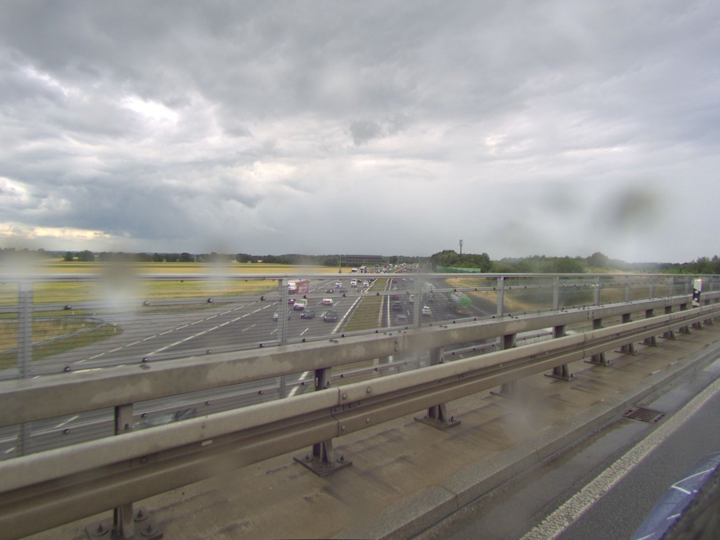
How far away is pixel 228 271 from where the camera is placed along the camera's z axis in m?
3.70

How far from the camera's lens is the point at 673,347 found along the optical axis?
8268 millimetres

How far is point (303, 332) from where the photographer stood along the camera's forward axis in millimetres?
55028

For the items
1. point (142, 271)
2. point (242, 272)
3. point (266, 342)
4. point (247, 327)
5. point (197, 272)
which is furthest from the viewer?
point (247, 327)

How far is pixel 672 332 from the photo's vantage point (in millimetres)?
9726

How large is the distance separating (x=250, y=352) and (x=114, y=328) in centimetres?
1863

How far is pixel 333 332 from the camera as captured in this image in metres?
56.2

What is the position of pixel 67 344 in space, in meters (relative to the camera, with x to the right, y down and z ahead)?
(-27.71, 6.85, 40.42)

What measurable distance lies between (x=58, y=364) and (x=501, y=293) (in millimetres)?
38128

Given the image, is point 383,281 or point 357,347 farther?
point 357,347

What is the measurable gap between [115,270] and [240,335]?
4939cm

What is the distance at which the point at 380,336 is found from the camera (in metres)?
50.6

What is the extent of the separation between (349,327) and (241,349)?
52.3 feet

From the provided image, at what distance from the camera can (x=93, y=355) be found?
37160 mm

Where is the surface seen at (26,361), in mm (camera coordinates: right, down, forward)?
(-27438, 7250, 34907)

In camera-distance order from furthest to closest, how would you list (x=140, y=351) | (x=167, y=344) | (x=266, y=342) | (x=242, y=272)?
(x=266, y=342) > (x=167, y=344) > (x=140, y=351) > (x=242, y=272)

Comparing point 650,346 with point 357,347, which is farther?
point 357,347

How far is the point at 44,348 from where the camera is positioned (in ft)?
132

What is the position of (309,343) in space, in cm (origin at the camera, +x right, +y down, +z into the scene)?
(-553, 766, 4826)

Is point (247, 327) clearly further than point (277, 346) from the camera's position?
Yes

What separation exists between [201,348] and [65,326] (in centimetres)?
2240

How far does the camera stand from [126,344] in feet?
138

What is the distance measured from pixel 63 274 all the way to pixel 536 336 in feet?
23.3
